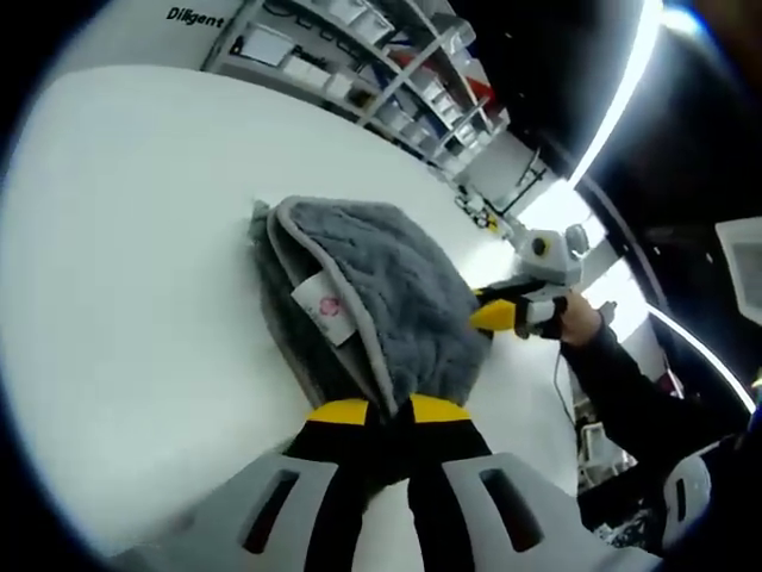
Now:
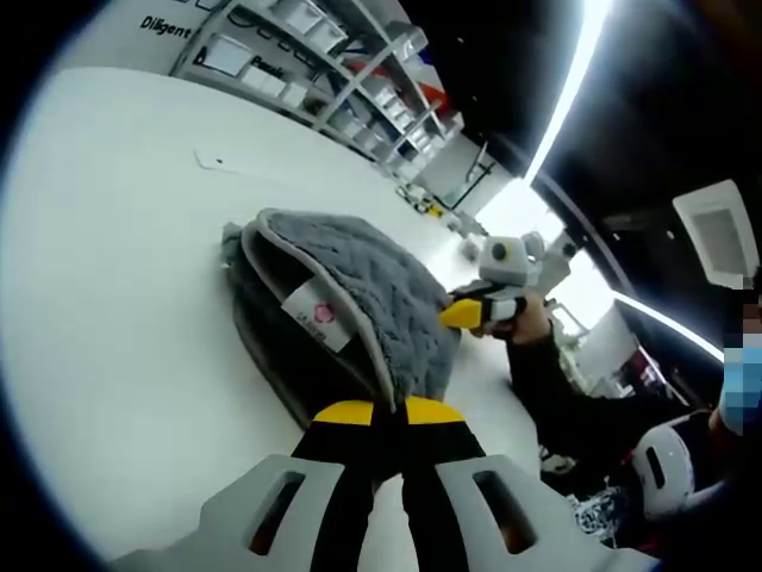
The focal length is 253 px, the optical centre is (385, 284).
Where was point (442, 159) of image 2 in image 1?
[490, 157]
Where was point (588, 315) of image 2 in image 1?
[623, 326]
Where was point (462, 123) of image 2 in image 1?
[508, 119]
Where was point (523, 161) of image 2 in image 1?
[569, 163]
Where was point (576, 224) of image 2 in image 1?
[618, 232]
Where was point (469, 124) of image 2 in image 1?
[515, 120]
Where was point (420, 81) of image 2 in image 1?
[468, 76]
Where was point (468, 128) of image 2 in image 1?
[514, 124]
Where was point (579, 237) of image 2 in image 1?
[619, 246]
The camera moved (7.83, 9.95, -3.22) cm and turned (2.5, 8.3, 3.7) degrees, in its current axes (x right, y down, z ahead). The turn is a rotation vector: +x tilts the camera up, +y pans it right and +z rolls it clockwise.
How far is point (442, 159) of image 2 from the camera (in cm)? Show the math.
Match in image 1: (490, 157)
Lens distortion: too large to triangulate
Depth by eye: about 565.3 cm
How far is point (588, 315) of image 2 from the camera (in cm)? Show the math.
Match in image 1: (623, 326)
Lens distortion: too large to triangulate
Depth by eye: about 465.1 cm
